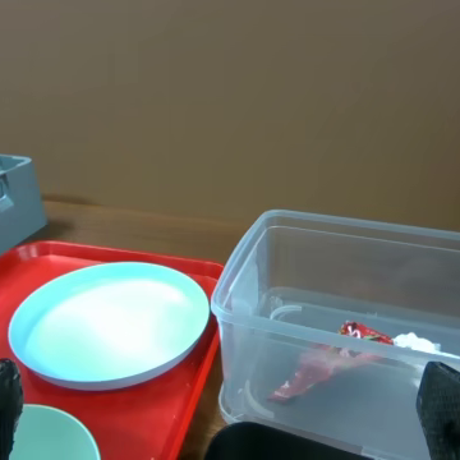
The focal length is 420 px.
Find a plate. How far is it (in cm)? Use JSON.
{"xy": [109, 325], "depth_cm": 40.0}
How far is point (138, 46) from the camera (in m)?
0.575
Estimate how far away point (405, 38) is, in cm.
48.4
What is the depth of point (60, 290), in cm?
43.6
